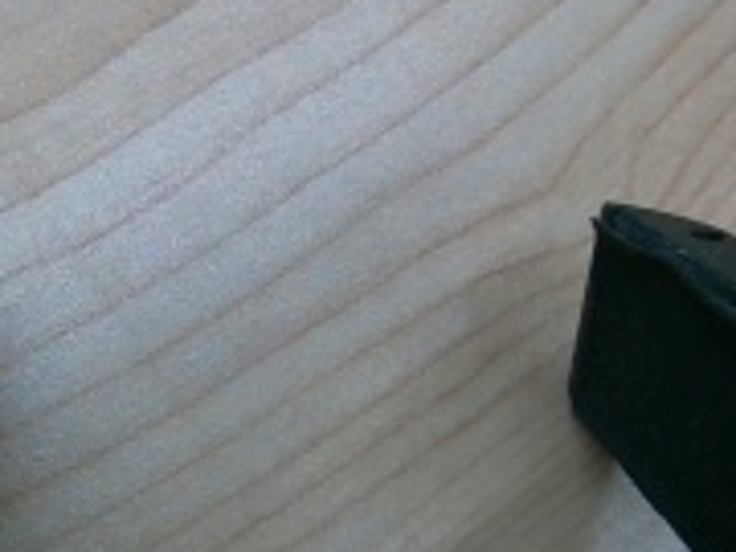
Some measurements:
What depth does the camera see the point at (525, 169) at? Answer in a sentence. Relative to the camera, the point at (525, 169) sits at a depth of 119 mm.
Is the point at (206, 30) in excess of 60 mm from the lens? yes
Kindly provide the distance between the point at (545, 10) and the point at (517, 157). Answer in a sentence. A straight line from the point at (545, 10) to the point at (517, 157) would be 26 mm long.
